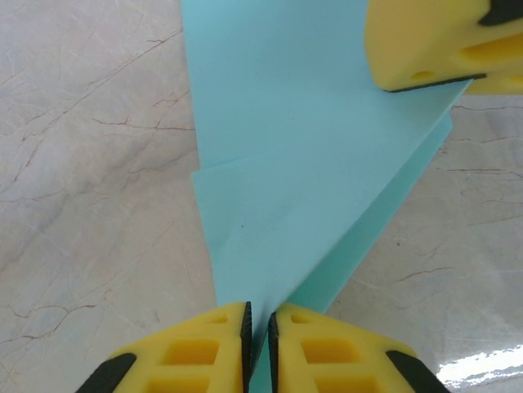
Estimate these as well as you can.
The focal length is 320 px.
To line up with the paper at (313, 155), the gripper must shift right.
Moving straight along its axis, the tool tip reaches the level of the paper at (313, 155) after 1.7 in.
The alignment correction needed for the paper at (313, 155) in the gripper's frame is 0.8 in to the right and 1.4 in up.
